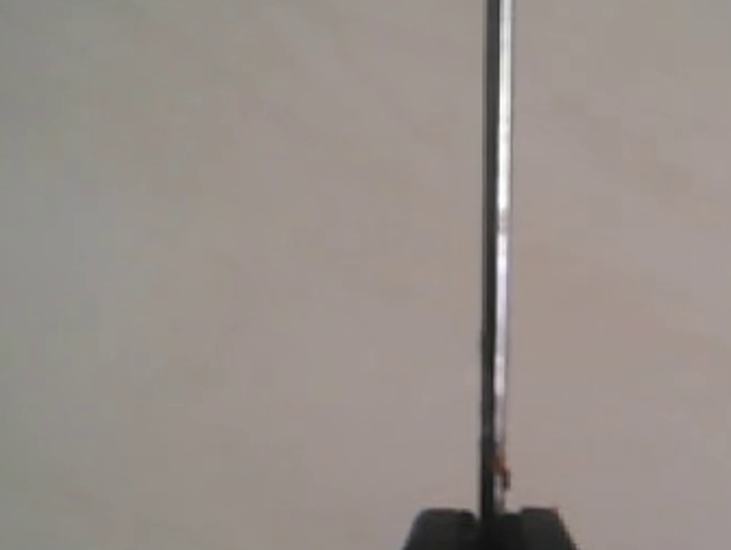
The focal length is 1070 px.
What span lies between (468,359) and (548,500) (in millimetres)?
39

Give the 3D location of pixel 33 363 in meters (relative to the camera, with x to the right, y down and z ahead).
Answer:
(-0.073, 0.020, 0.250)

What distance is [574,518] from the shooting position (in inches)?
9.78

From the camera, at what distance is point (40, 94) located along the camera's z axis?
0.788 feet

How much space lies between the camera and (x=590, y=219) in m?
0.24

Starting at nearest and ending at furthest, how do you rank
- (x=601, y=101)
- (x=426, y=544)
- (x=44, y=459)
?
(x=426, y=544), (x=601, y=101), (x=44, y=459)

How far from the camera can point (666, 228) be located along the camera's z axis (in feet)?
0.78

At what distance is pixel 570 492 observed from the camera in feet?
0.81

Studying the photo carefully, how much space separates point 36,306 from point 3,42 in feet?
0.19

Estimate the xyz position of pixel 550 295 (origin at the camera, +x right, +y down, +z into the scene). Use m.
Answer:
(0.042, 0.005, 0.240)

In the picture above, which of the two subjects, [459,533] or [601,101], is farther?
[601,101]

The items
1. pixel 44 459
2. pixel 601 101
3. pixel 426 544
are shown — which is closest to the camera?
pixel 426 544

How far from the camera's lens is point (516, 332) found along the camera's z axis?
0.794ft

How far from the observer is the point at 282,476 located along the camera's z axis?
25.1 centimetres

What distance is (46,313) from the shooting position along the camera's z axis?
24.8 centimetres

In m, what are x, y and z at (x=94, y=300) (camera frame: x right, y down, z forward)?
(-0.059, 0.006, 0.247)

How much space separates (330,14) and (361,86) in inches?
0.64

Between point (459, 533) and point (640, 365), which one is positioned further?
point (640, 365)

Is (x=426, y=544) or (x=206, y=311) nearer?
(x=426, y=544)

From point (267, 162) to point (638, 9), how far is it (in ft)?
0.29

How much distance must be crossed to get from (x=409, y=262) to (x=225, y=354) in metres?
0.05

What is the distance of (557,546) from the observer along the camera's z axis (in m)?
0.10

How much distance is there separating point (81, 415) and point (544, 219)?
0.11 m
